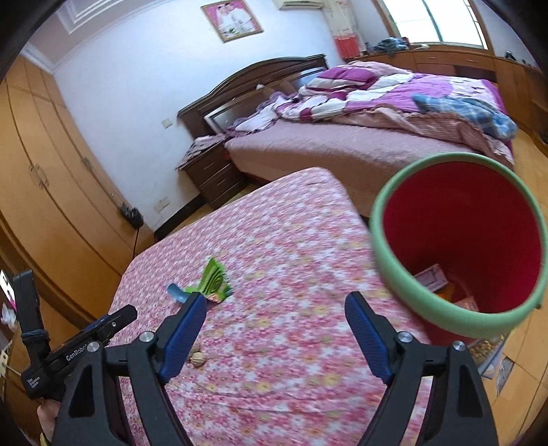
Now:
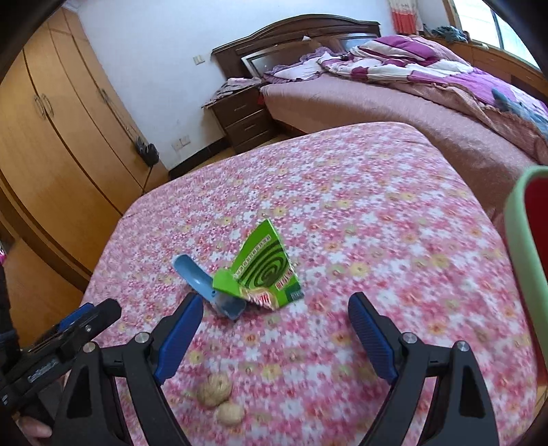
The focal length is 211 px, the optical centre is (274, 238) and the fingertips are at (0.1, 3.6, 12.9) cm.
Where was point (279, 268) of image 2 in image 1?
[220, 280]
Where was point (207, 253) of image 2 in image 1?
[186, 283]
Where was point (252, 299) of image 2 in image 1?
[209, 299]
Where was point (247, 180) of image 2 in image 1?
[207, 235]
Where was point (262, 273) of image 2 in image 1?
[213, 285]
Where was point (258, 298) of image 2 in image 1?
[212, 298]
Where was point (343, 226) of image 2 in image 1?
[255, 253]
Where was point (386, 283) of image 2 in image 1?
[273, 278]
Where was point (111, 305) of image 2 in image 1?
[128, 310]
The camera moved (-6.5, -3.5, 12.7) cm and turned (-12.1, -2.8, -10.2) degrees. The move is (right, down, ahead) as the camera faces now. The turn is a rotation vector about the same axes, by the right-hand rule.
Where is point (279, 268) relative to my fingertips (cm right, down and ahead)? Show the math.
Match in image 1: (220, 280)
Lens distortion: too large to triangulate
Depth by eye ≈ 14.7 cm
Right of the camera = (x − centre x) × depth / focal length = (279 − 274) × 14.7 / 211 = 0.3 cm
Down from the camera = (y − centre y) × depth / focal length = (268 − 238) × 14.7 / 211 = 2.1 cm
Offset = (right, down, depth) − fingertips = (0.3, 2.1, 14.7) − (0.1, 3.6, 12.9) = (0.2, -1.5, 1.8) cm
Would the fingertips close on that exact spot? no
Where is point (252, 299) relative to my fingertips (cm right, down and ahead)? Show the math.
Match in image 1: (209, 299)
Lens distortion: small
Corrected for the turn = (209, 299) rotated by (12.1, 2.8, 10.2) degrees = (217, 242)
Shift in y = 242 − 299 = -57 px
Pixels from centre = 242 − 238 = 4 px
Depth = (focal length × move down − pixels from centre × move ahead) / shift = (211 × (-3.5) − 4 × 12.7) / (-57) = (-738.5 − 50.8) / (-57) = -789.3 / (-57) = 13.8 cm
Right of the camera = (x − centre x) × depth / focal length = (252 − 274) × 13.8 / 211 = -1.4 cm
Down from the camera = (y − centre y) × depth / focal length = (299 − 238) × 13.8 / 211 = 4.0 cm
Offset = (right, down, depth) − fingertips = (-1.4, 4.0, 13.8) − (0.1, 3.6, 12.9) = (-1.5, 0.4, 0.9) cm
Would the fingertips close on that exact spot? maybe
